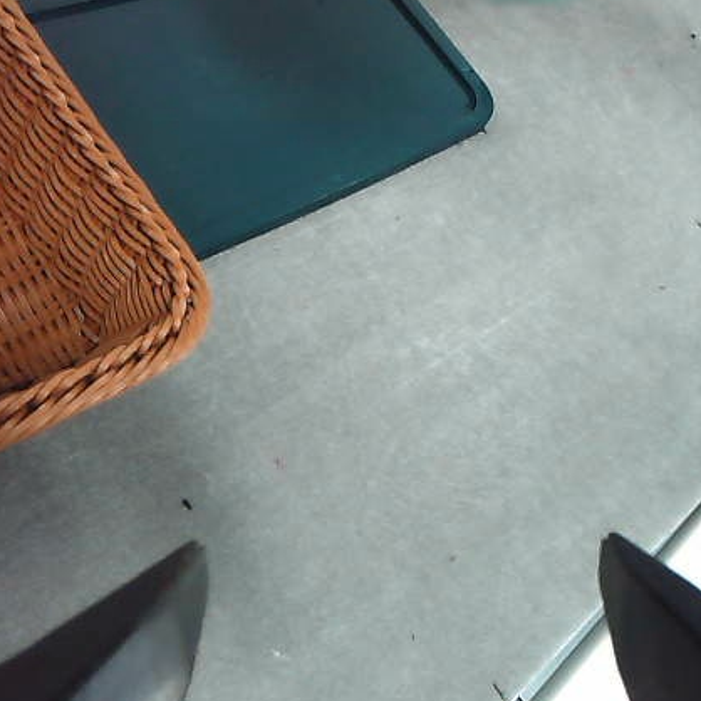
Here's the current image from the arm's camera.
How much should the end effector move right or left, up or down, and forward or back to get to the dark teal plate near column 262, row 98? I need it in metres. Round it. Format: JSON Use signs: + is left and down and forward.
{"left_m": 0.08, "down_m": -0.07, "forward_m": 0.34}
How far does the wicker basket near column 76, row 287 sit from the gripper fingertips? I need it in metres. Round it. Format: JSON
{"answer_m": 0.25}
